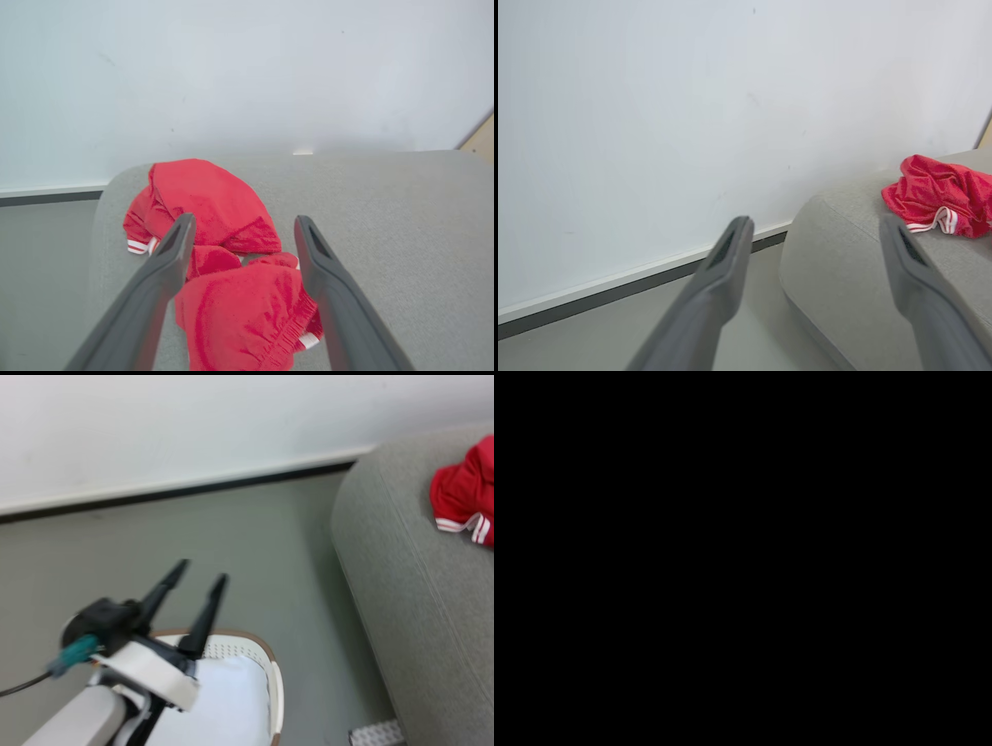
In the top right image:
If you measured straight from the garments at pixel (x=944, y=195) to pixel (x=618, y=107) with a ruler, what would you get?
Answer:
approximately 53.4 centimetres
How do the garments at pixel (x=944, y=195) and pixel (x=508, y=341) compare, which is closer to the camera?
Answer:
the garments at pixel (x=944, y=195)
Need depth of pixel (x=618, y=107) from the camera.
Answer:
approximately 56.0 centimetres
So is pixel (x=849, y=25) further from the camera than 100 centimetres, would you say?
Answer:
no
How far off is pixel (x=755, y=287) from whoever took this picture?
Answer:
approximately 78.1 centimetres
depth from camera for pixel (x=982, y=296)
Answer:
approximately 35.0 centimetres
